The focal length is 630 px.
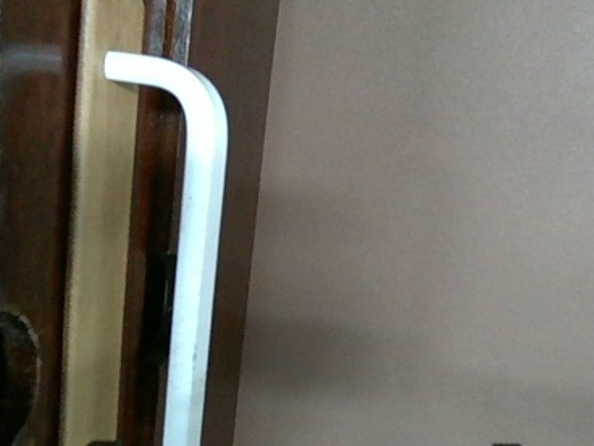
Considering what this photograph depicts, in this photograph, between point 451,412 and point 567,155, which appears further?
point 451,412

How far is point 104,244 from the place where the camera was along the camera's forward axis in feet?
0.58

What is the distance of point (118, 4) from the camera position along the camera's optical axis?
171 millimetres

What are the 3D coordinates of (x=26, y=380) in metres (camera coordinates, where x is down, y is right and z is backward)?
(0.040, -0.068, -0.161)

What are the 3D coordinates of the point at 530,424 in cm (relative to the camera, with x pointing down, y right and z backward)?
(10.2, 11.8, -30.5)

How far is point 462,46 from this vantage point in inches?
11.53

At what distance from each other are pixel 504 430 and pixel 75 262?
0.776 feet

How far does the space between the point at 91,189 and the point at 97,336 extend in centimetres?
4.3

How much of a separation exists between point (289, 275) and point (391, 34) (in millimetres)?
130

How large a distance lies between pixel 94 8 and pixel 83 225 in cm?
5.5

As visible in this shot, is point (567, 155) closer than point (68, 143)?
No

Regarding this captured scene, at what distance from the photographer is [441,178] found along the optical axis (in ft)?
0.99

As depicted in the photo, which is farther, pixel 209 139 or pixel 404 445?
pixel 404 445

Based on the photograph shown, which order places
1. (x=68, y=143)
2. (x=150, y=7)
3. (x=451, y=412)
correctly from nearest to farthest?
(x=68, y=143)
(x=150, y=7)
(x=451, y=412)

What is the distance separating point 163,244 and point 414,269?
147 millimetres

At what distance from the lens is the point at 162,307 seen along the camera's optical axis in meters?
0.21

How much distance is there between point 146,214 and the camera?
19.8cm

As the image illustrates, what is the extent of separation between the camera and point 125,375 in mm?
197

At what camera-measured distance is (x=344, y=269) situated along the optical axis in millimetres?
320

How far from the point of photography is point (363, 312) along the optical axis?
12.59 inches

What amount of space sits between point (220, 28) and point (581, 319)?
0.21 metres

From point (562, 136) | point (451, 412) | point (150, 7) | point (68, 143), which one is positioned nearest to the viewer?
point (68, 143)

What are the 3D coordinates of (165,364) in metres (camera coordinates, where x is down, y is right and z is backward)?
(0.046, -0.043, -0.207)
